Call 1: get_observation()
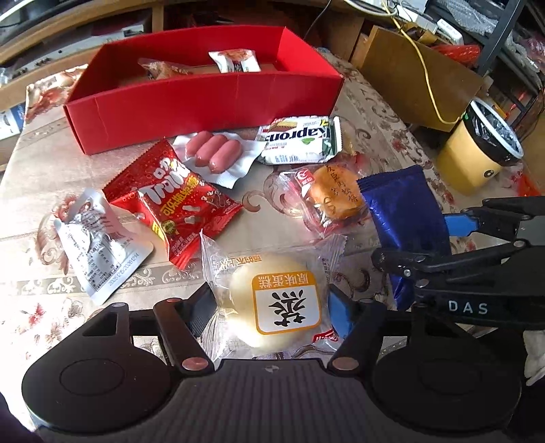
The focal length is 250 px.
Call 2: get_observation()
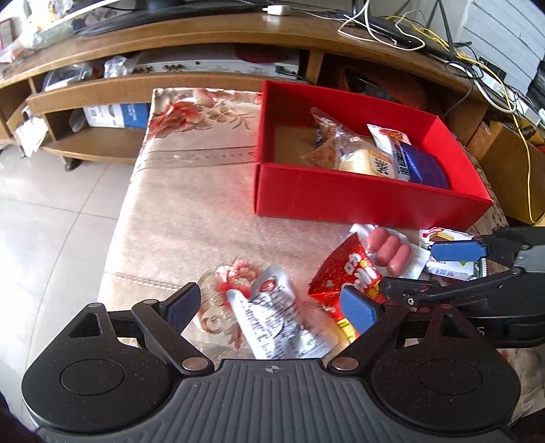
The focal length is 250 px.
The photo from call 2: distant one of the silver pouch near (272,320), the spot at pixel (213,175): spot at pixel (213,175)
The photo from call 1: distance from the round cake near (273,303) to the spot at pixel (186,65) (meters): 0.366
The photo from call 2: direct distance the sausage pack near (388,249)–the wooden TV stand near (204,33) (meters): 0.368
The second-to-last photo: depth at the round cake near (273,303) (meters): 0.122
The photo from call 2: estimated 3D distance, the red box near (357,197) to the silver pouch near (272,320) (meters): 0.133
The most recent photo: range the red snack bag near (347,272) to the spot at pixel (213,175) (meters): 0.179
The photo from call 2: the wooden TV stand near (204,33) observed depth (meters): 0.274
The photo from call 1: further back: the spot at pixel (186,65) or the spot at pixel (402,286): spot at pixel (186,65)
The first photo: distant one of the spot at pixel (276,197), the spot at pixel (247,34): spot at pixel (247,34)
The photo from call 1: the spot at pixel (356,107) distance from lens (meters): 0.325
